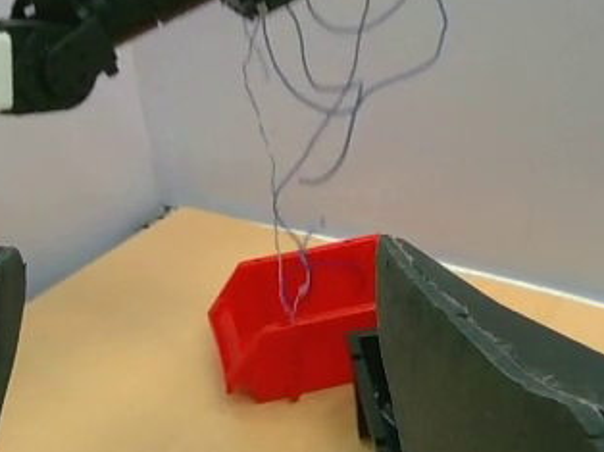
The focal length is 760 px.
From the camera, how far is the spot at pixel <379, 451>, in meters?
0.500m

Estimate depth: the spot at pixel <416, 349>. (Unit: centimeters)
12.3cm

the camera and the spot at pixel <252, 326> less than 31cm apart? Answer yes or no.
No

